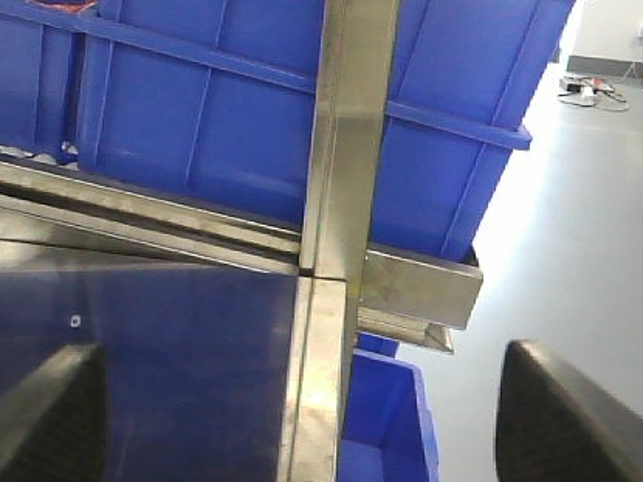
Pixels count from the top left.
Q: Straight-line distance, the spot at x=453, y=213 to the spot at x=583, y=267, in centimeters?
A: 204.1 centimeters
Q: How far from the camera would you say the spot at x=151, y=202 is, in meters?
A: 0.791 meters
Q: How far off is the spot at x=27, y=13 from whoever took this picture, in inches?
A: 30.6 inches
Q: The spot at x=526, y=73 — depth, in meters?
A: 0.768 meters
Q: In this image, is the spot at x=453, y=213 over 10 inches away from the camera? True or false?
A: True
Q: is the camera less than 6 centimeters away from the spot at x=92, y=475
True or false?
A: False
